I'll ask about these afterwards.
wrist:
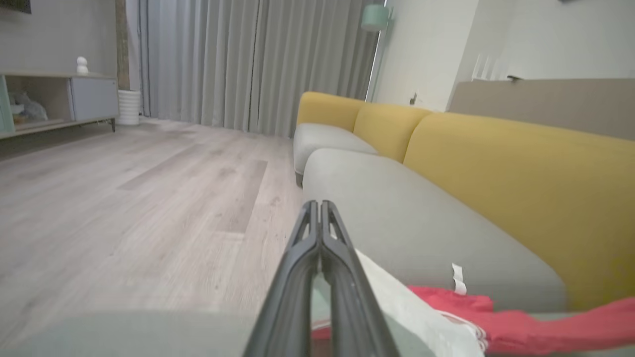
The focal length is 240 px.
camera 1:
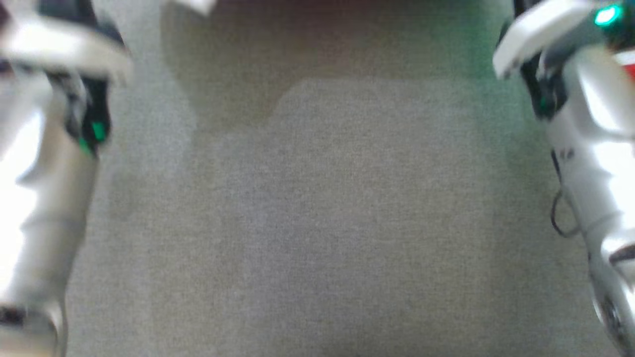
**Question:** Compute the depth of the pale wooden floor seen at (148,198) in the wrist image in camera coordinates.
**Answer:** I'd say 1.21 meters.

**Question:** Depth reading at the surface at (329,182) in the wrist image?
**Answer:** Estimated at 0.89 meters.

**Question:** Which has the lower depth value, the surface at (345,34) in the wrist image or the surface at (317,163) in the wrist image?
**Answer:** The nearer one is the surface at (317,163) in the wrist image.

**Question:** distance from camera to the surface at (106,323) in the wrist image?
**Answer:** About 0.26 meters from the camera.

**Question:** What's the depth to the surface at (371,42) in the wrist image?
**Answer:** 3.15 meters or so.

